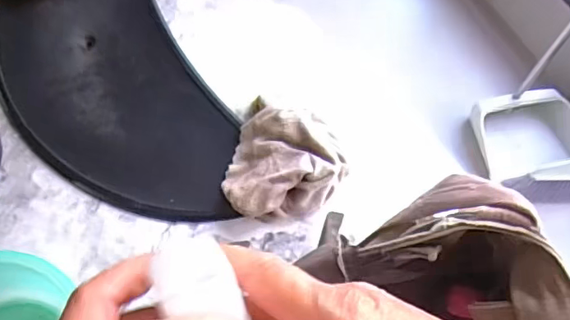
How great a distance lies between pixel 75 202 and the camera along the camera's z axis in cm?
63.8

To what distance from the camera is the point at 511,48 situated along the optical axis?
151.2 centimetres

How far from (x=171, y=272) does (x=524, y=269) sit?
0.236m

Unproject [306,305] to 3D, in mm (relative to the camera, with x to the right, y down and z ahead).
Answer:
(9, 60, 214)

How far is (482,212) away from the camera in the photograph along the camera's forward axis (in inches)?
13.40

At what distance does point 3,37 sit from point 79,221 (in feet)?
1.074

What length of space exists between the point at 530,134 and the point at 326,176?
1010 millimetres

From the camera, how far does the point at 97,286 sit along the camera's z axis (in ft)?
0.706

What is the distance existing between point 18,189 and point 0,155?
5.8 cm

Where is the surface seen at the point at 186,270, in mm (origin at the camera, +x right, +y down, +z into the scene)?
(-40, 45, 212)

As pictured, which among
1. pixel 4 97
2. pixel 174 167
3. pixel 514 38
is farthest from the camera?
pixel 514 38

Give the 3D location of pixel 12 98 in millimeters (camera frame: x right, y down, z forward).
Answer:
(-371, -84, 705)

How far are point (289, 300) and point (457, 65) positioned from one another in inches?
57.50

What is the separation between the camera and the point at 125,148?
654 millimetres

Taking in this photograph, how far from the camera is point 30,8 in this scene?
782mm

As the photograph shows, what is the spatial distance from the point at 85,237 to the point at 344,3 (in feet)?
3.720

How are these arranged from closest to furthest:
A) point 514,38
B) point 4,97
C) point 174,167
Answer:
point 174,167 < point 4,97 < point 514,38

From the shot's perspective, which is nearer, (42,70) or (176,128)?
(176,128)

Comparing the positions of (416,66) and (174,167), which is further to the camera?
(416,66)

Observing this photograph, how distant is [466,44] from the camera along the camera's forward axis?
1.525 meters

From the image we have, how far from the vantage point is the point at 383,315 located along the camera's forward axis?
210 millimetres

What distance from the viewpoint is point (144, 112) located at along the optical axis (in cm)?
67.5

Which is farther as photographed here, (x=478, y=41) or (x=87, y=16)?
(x=478, y=41)
